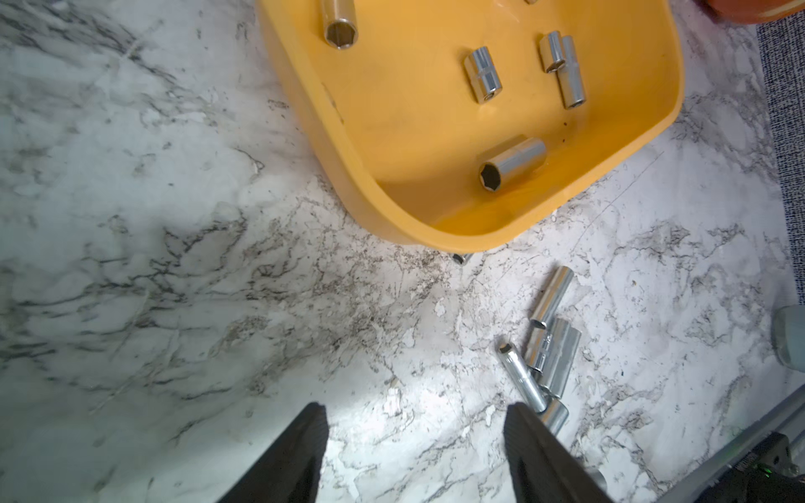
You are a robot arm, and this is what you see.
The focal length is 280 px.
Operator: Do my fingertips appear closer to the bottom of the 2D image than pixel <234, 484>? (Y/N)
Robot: N.
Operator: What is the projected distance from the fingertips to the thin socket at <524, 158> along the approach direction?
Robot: 11.8 centimetres from the fingertips.
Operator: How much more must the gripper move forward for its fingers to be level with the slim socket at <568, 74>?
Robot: Roughly 18.2 centimetres ahead of the tips.
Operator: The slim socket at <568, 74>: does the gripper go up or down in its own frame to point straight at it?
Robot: You'd move up.
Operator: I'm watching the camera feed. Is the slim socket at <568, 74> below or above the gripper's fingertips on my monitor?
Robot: The slim socket at <568, 74> appears above the gripper's fingertips in the photo.
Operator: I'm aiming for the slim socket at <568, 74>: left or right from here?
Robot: Right, as far as I can tell.
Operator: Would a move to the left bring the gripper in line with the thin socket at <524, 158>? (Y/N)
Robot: N
